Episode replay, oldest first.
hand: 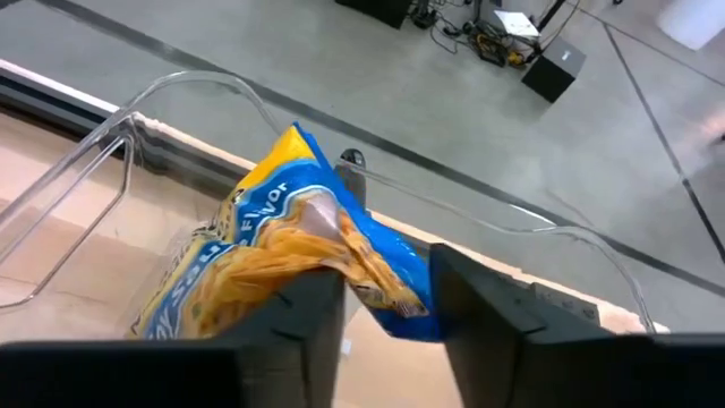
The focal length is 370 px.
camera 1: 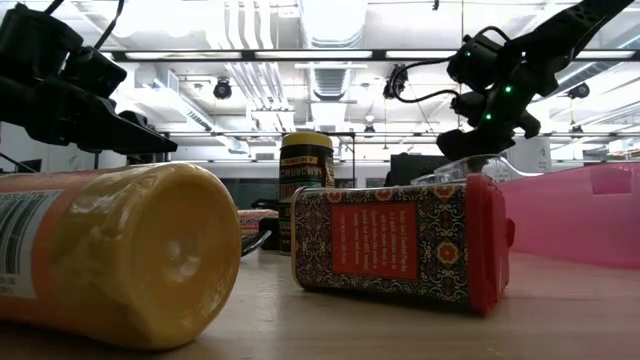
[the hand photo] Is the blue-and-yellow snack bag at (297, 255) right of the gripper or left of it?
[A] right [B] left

B

